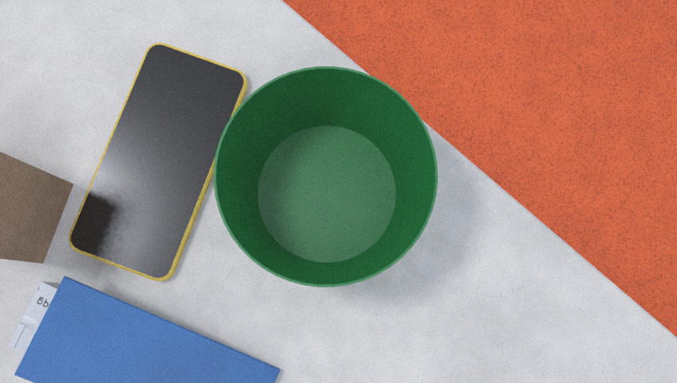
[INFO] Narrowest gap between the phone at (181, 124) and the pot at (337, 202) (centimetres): 2.8 cm
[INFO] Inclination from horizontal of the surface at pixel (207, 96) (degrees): 0°
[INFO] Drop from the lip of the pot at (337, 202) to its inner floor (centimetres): 7.7 cm
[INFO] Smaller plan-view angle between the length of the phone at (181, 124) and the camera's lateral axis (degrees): 70°
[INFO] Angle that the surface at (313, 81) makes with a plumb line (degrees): 10°
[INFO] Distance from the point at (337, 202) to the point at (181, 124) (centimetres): 11.9 cm
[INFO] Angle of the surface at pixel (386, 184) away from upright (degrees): 90°
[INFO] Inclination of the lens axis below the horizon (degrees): 82°
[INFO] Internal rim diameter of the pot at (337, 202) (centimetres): 12.6 cm
